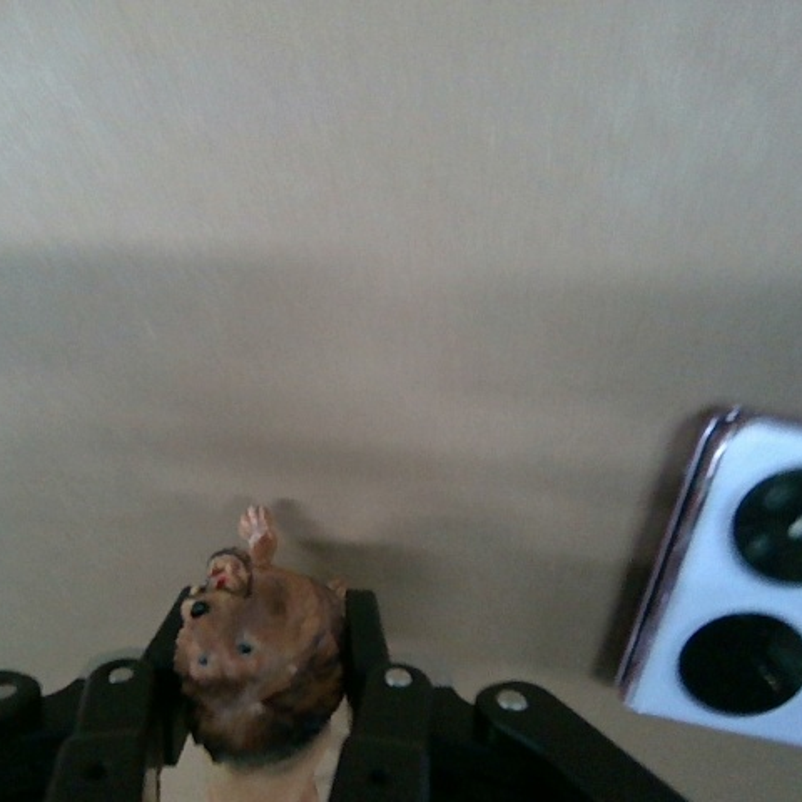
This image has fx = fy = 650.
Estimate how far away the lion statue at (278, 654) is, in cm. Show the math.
Real size ≈ 3.1 cm
Endpoints: (174, 654), (343, 654)
Size in the image = 343 - 174 = 169 px
Depth = focal length · real size / size in the image = 650 · 3.1 / 169 = 11.9 cm
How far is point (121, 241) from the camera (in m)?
0.164
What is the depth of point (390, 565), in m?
0.181
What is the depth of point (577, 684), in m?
0.185
